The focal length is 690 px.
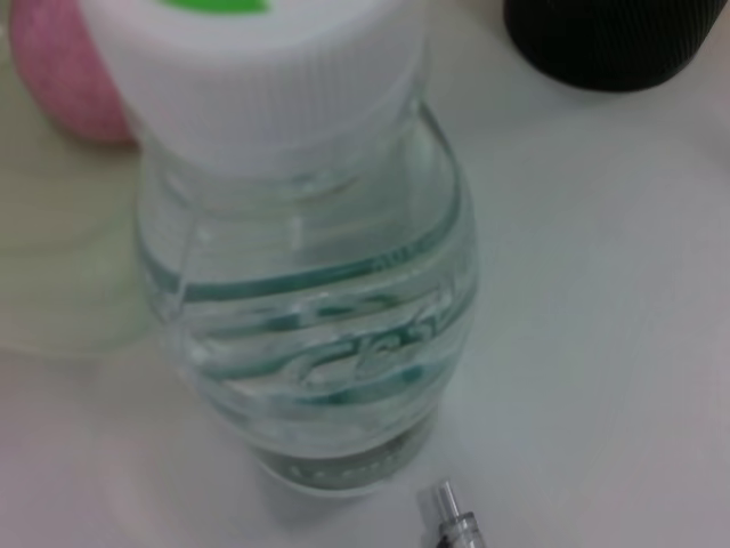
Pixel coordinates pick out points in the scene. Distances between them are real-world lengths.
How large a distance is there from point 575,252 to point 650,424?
0.06 meters

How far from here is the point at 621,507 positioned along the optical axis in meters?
0.21

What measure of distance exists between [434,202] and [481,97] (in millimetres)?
50

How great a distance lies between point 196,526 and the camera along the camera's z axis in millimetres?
210

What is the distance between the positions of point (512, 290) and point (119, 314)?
0.441ft

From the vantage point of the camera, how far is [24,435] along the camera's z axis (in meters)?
0.22

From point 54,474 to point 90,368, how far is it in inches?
1.35

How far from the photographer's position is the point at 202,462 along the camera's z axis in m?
0.22

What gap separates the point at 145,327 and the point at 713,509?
0.19 meters

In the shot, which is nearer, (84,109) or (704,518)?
(704,518)

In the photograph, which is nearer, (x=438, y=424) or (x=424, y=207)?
(x=438, y=424)

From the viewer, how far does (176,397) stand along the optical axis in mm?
226

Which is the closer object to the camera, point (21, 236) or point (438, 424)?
point (438, 424)

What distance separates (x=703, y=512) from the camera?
0.21 m

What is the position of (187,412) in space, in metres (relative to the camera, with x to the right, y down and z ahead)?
(-0.054, 0.044, 0.224)

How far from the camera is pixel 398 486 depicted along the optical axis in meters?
0.21

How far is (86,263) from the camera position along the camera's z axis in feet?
0.81

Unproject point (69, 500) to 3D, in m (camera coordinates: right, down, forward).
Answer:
(-0.088, 0.068, 0.214)

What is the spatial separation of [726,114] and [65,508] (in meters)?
0.27

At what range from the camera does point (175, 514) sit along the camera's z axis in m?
0.21

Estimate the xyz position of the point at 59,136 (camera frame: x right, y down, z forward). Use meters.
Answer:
(-0.113, -0.054, 0.268)
